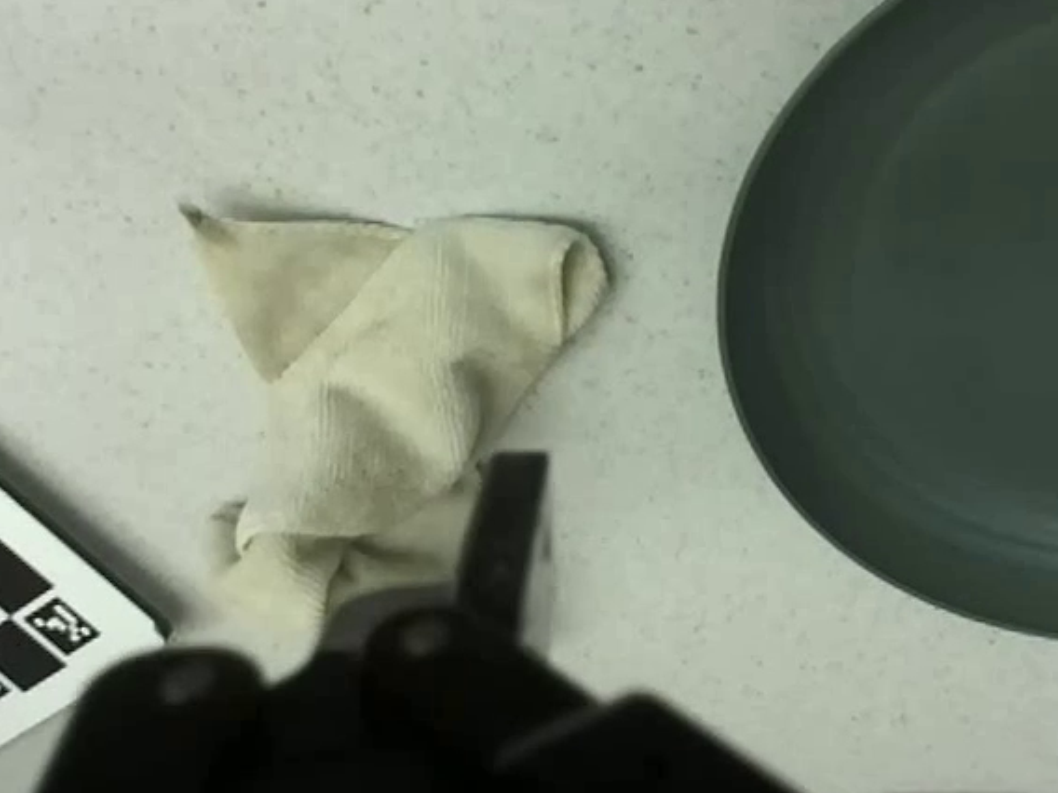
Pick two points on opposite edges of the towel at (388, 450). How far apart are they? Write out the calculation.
Real size ≈ 11.8 cm
Endpoints: (384, 586), (396, 224)
Apparent size = √((396 - 384)² + (586 - 224)²) = 362 px
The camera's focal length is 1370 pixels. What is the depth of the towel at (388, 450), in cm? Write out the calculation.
Depth = focal length · real size / apparent size = 1370 · 11.8 / 362 = 44.7 cm
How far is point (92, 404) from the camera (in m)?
0.498
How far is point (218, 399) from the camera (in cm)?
48.7
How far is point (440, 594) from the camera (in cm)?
45.2
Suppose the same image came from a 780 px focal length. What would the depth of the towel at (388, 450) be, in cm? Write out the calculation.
Depth = focal length · real size / apparent size = 780 · 11.8 / 362 = 25.4 cm
